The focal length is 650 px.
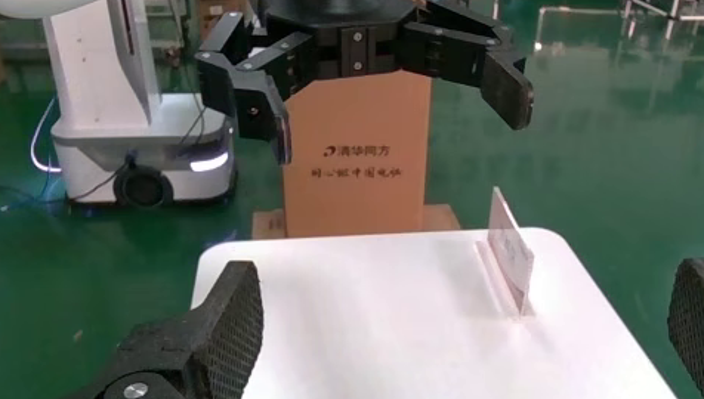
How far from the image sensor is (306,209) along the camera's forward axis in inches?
68.39

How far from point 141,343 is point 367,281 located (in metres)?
0.815

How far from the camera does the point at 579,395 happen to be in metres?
0.701

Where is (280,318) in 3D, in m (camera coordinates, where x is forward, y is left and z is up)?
(0.865, 0.093, -0.159)

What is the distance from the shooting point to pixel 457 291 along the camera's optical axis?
2.893 ft

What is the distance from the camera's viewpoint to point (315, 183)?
1.702m

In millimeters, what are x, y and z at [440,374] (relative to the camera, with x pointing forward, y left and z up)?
(750, -105, -209)

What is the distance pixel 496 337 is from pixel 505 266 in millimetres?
131

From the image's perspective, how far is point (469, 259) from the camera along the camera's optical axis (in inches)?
37.39

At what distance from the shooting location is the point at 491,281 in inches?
35.32

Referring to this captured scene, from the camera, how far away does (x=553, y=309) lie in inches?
32.69

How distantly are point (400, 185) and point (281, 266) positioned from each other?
2.616 feet

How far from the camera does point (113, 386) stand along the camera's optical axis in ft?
0.338

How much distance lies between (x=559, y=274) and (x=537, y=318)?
0.349 feet

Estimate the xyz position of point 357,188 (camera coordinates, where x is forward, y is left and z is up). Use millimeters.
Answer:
(1715, -18, 27)

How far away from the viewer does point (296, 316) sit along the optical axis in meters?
0.866
